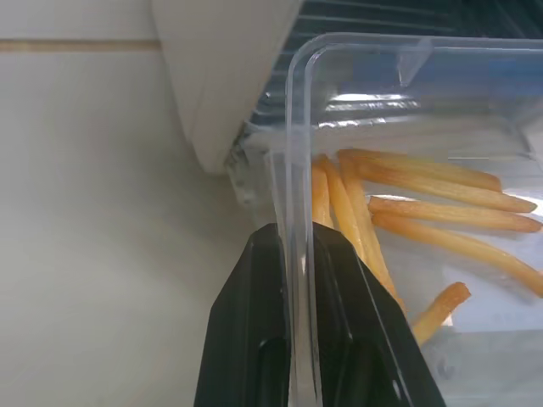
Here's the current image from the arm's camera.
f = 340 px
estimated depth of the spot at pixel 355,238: 11.8 cm
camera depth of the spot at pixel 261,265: 7.1 cm
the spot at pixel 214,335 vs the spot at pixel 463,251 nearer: The spot at pixel 214,335
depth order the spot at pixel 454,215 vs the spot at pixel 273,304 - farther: The spot at pixel 454,215
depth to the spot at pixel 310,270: 7.8 cm
